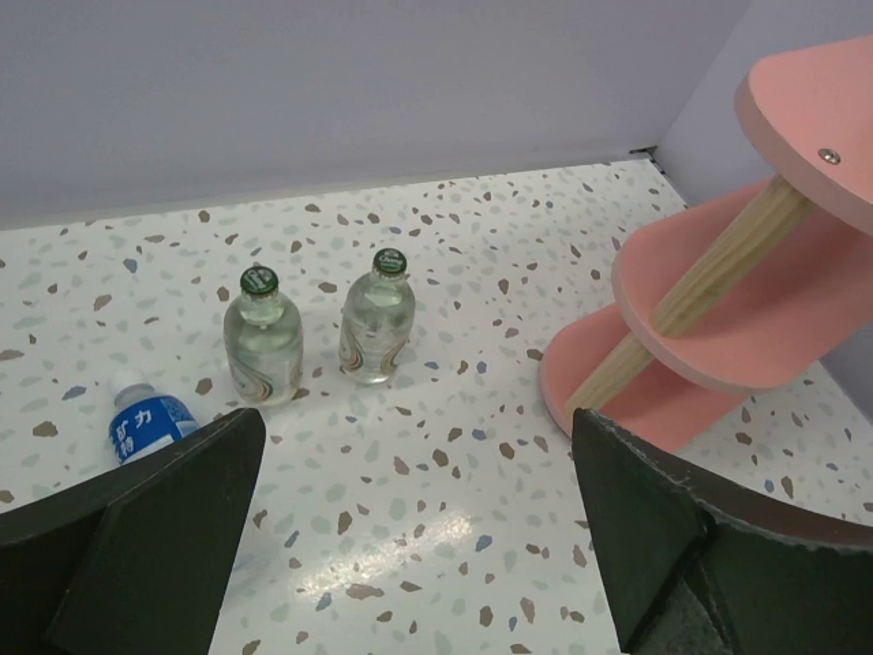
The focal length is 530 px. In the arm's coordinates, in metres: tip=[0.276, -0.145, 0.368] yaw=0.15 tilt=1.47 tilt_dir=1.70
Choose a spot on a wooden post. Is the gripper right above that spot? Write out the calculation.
Wooden post: at (780, 208)
Going straight down, the gripper lands at: (340, 613)
Gap right in the image ≈ 0.217 m
Gap up in the image ≈ 0.172 m
Image right, in the arm's axes = (cos(yaw), sin(yaw)) = (cos(0.15), sin(0.15)) = (0.989, 0.149)
Image up, in the arm's axes = (-sin(yaw), cos(yaw)) = (-0.149, 0.989)
Move = gap right × image right + gap up × image up = 0.217 × (0.989, 0.149) + 0.172 × (-0.149, 0.989) = (0.189, 0.202) m
New position = tip + move = (0.276, -0.145) + (0.189, 0.202) = (0.465, 0.057) m
Length of the move = √(0.189² + 0.202²) = 0.277 m
Lined up (within 0.02 m)? 0.277 ≥ 0.02, so no
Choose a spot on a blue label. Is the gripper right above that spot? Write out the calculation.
Blue label: at (158, 422)
Going straight down, the gripper lands at: (340, 613)
Gap right in the image ≈ -0.162 m
Gap up in the image ≈ 0.123 m
Image right, in the arm's axes = (cos(yaw), sin(yaw)) = (cos(0.15), sin(0.15)) = (0.989, 0.149)
Image up, in the arm's axes = (-sin(yaw), cos(yaw)) = (-0.149, 0.989)
Move = gap right × image right + gap up × image up = -0.162 × (0.989, 0.149) + 0.123 × (-0.149, 0.989) = (-0.179, 0.098) m
New position = tip + move = (0.276, -0.145) + (-0.179, 0.098) = (0.097, -0.047) m
Length of the move = √((-0.179)² + 0.098²) = 0.204 m
Lined up (within 0.02 m)? 0.204 ≥ 0.02, so no
